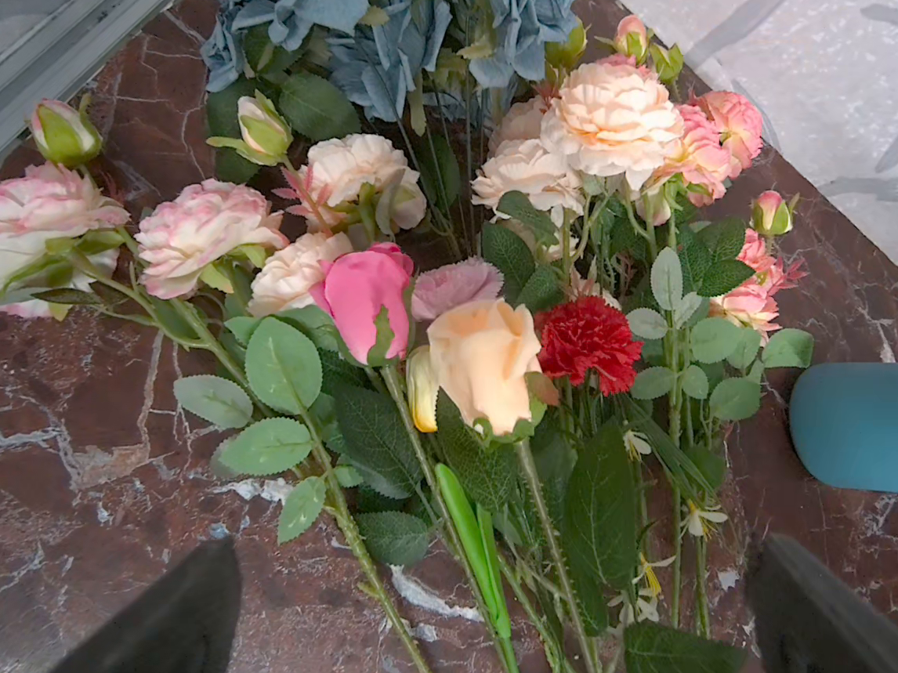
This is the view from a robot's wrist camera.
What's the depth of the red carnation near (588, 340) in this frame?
28.1 centimeters
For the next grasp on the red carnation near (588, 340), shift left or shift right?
right
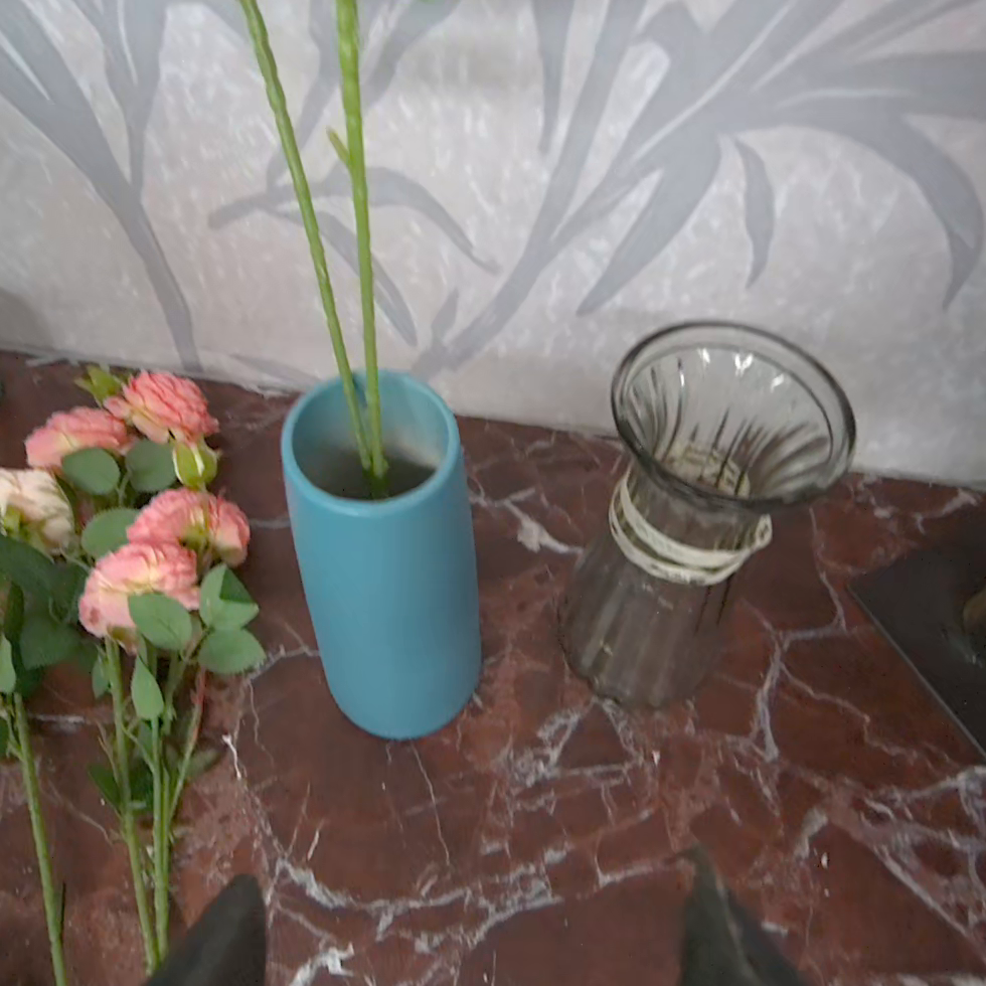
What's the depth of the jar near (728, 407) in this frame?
32.1 centimeters
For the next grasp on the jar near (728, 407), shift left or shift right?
right
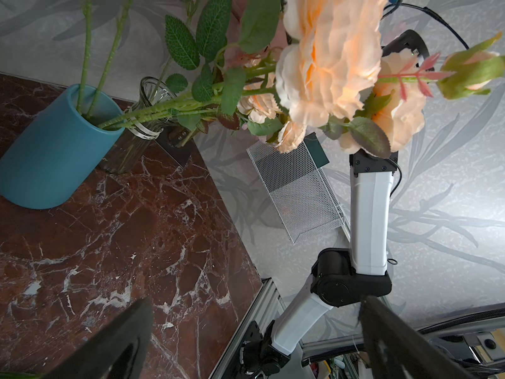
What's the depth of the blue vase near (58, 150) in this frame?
27.9 centimeters
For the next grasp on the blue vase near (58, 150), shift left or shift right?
left
